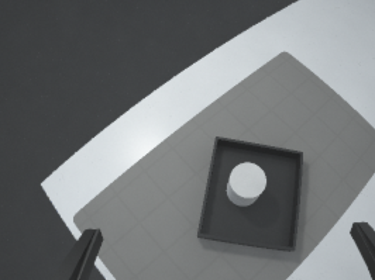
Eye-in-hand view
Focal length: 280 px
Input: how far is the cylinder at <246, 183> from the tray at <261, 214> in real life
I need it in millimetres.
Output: about 64 mm
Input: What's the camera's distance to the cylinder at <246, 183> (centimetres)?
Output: about 33.5 cm
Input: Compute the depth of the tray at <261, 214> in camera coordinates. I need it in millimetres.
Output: about 365 mm
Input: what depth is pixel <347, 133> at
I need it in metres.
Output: about 0.414 m
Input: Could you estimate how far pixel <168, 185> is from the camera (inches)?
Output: about 15.5 in
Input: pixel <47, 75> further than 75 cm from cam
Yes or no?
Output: yes
